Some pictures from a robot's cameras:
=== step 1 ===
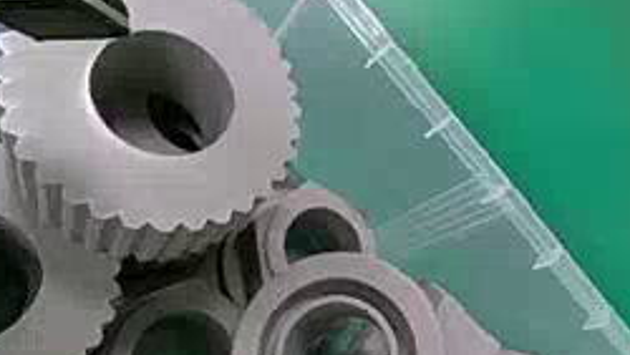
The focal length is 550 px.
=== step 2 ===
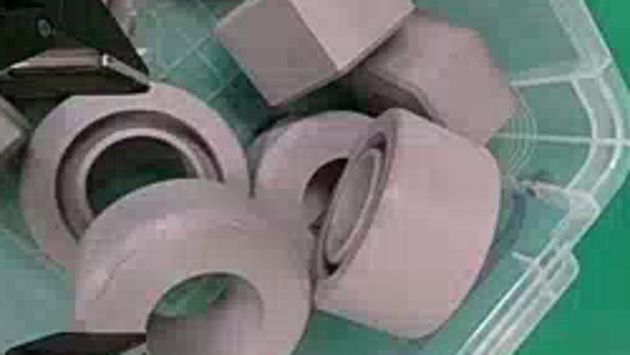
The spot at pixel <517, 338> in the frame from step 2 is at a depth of 0.246m.
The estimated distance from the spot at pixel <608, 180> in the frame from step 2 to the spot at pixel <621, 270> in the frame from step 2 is 0.257m.
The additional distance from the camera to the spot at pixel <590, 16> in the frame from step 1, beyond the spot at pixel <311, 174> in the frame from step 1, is 0.247m.
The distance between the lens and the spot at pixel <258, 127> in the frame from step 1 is 0.215m.
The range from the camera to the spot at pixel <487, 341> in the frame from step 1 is 0.297m.
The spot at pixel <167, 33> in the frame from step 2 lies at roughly 0.311m from the camera.
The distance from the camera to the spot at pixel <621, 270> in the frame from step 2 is 0.455m.
